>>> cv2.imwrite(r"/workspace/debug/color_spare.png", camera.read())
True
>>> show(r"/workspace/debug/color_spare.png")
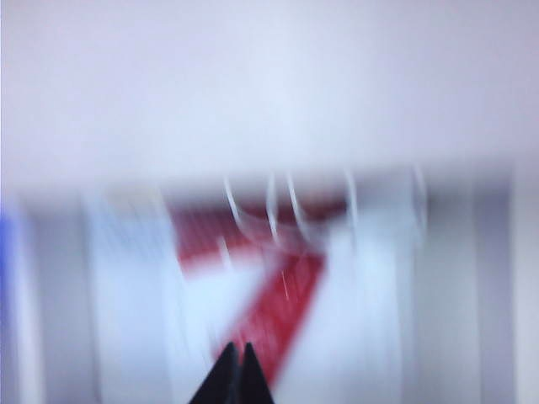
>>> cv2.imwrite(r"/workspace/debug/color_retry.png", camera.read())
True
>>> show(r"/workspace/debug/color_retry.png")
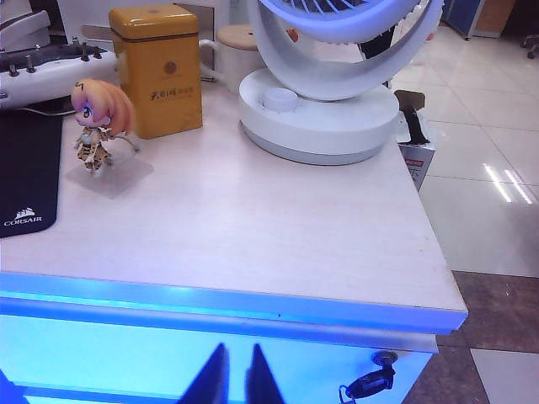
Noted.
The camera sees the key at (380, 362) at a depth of 0.347 m.
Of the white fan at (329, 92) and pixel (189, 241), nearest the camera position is pixel (189, 241).
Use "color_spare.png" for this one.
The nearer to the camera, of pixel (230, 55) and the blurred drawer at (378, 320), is pixel (230, 55).
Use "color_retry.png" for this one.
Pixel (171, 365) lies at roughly 0.373 m from the camera.
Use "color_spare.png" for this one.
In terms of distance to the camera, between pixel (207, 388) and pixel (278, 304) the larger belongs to pixel (278, 304).
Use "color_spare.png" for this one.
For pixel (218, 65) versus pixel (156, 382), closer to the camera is pixel (218, 65).
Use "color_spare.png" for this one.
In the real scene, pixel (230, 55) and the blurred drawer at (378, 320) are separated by 0.238 m, point to point.
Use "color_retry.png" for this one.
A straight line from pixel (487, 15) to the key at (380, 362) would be 4.480 m long.
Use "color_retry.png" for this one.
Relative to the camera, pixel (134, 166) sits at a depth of 0.417 m.
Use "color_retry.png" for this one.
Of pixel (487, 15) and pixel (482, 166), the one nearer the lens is pixel (482, 166).
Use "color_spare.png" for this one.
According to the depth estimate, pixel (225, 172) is 0.159 m from the camera.
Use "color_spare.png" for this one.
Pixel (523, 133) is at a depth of 0.137 m.
